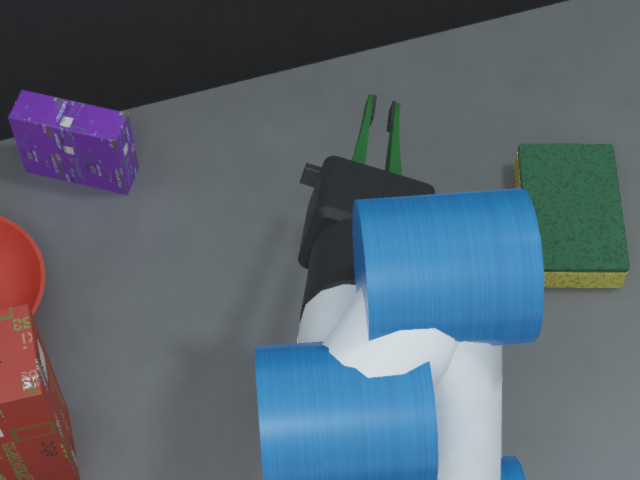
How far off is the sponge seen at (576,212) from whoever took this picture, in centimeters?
Around 99 cm

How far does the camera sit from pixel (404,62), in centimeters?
Around 111 cm

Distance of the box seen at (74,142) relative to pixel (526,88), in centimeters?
Around 37 cm

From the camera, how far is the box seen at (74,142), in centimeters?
Around 99 cm

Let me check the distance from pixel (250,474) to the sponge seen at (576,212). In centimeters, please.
Around 31 cm

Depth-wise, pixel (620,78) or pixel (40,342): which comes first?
Pixel (40,342)

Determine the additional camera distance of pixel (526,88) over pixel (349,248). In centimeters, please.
Around 36 cm

